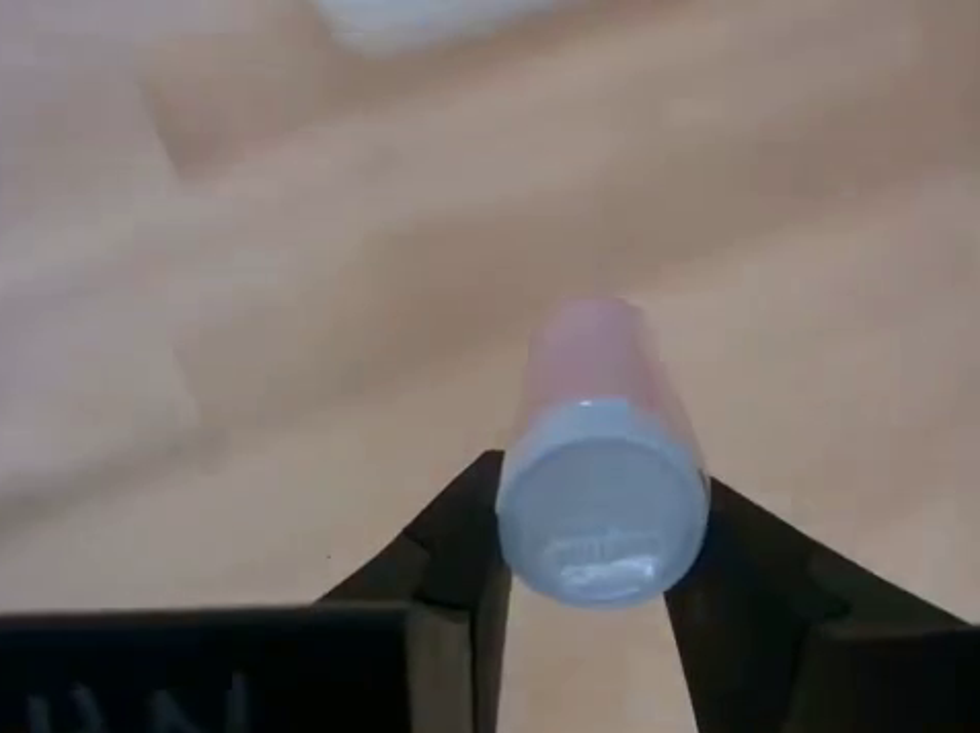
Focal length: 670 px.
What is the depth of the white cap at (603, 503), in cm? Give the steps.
Physical size ≈ 2.6 cm
Edges: (498, 503), (707, 503)
Size in pixels = 707 − 498 = 209 px
Distance = focal length × physical size / size in pixels = 670 × 2.6 / 209 = 8.3 cm
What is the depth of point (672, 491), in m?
0.08
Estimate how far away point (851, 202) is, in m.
0.27
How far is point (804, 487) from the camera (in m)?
0.28
